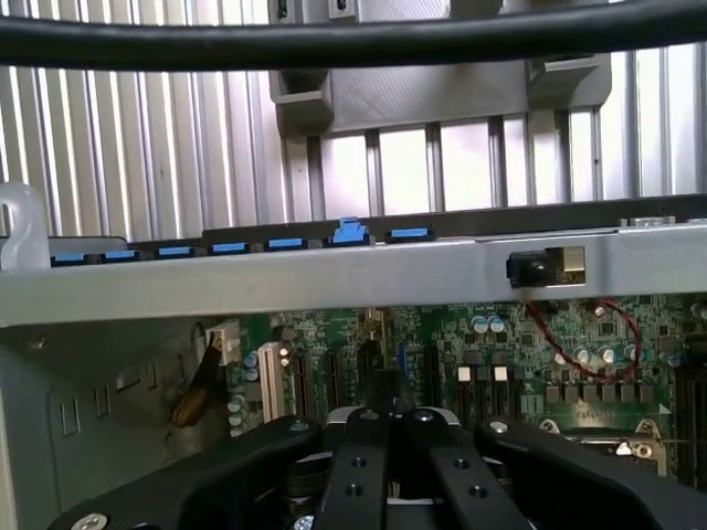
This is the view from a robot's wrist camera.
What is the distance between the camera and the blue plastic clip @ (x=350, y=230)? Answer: 154 mm
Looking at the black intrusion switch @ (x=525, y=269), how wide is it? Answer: 12 mm
